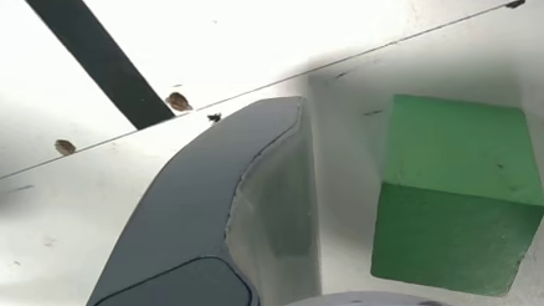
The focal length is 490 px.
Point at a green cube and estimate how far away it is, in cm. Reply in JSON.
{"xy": [461, 208], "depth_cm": 11.1}
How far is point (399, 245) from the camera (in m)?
0.12
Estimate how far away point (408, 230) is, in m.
0.12
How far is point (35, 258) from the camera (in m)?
0.27
